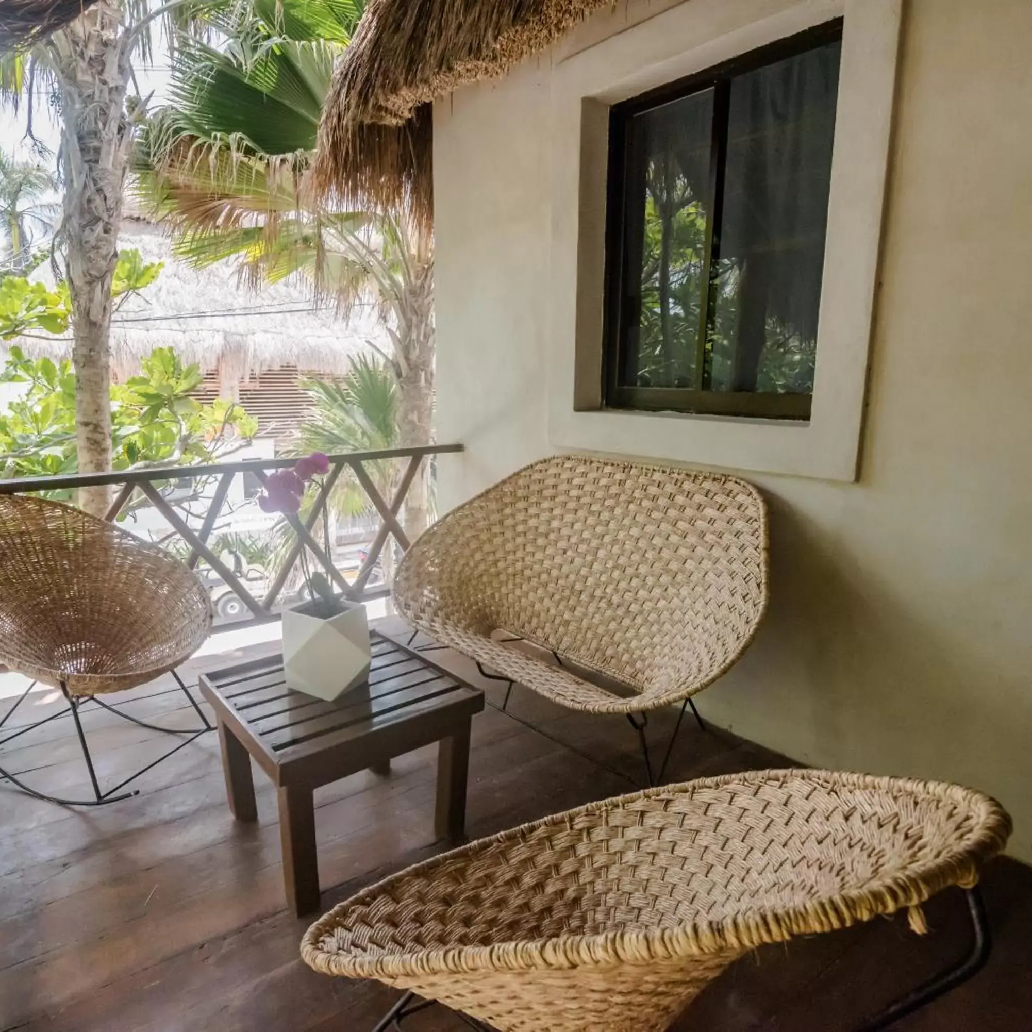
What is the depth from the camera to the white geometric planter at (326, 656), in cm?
169.8
